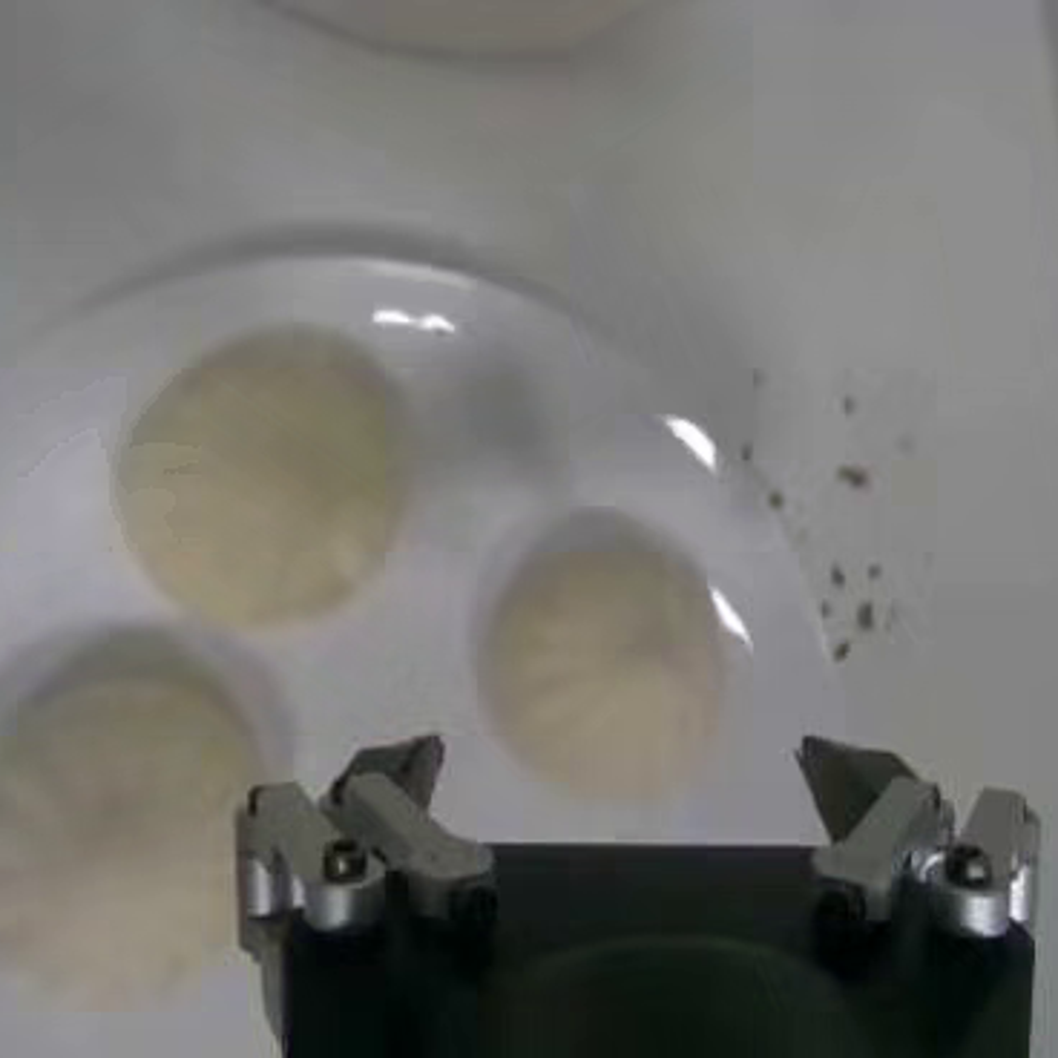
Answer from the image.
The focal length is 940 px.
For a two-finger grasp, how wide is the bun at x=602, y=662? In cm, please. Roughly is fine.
roughly 8 cm
